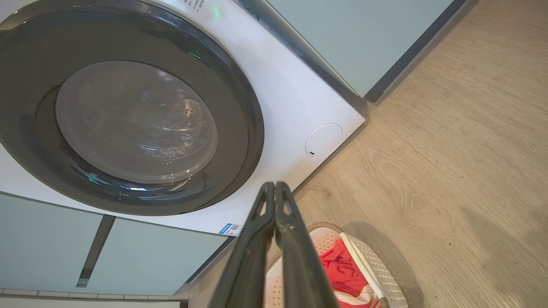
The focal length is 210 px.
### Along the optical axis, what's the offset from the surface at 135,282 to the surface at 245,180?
Around -301 millimetres.

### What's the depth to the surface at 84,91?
Around 375 millimetres.

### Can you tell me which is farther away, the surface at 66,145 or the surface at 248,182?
The surface at 248,182.

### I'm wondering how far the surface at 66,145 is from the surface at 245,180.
Around 382 millimetres.

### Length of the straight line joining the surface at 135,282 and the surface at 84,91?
Around 836 millimetres.

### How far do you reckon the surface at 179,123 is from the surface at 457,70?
Around 652 millimetres.

